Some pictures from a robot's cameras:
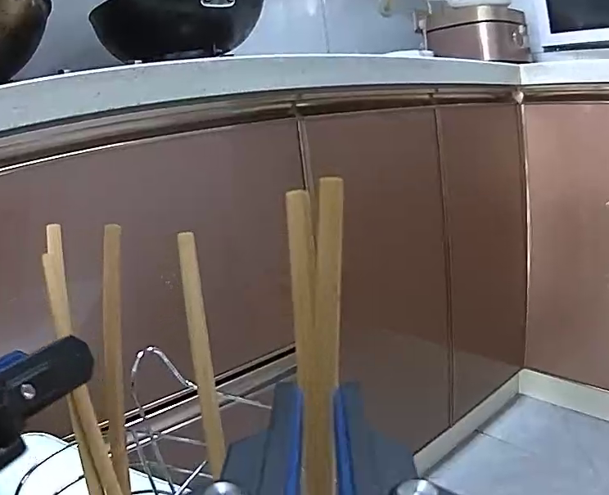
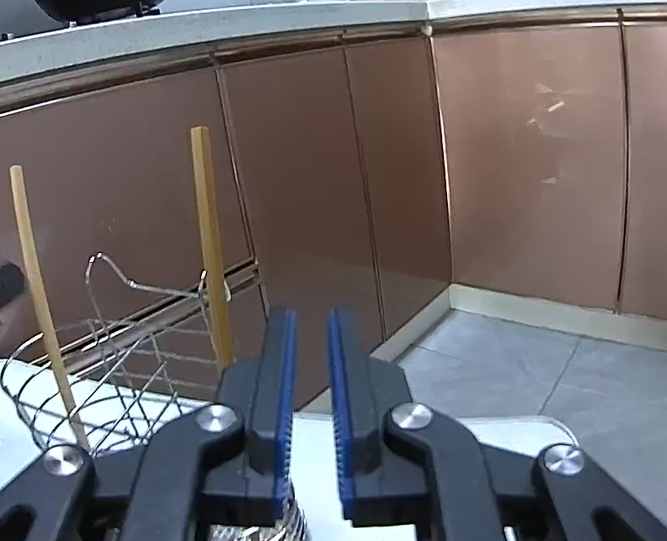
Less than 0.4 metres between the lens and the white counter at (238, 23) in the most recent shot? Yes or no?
No
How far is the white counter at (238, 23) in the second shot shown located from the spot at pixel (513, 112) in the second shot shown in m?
My estimate is 0.626 metres.
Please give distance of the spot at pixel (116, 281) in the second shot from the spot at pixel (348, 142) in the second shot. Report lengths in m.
That's roughly 0.485 metres.
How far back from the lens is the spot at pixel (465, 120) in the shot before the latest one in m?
Estimated at 0.847 metres.
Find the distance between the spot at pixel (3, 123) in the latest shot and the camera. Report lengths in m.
Somewhere near 0.447 metres.
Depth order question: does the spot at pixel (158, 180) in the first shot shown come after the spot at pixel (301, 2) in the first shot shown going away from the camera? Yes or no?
No
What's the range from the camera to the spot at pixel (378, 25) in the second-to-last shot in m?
Approximately 1.440 metres.
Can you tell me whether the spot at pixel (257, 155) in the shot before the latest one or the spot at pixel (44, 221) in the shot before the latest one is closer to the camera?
I'd say the spot at pixel (44, 221) in the shot before the latest one.
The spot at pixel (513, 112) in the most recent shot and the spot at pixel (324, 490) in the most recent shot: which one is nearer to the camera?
That would be the spot at pixel (324, 490) in the most recent shot.
